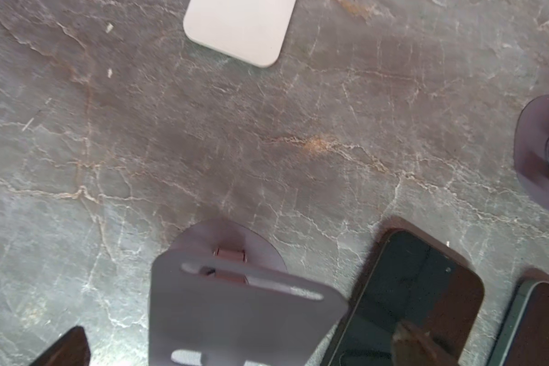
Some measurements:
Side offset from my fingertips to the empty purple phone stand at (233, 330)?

0.1 in left.

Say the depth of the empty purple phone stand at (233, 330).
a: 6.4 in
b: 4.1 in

b

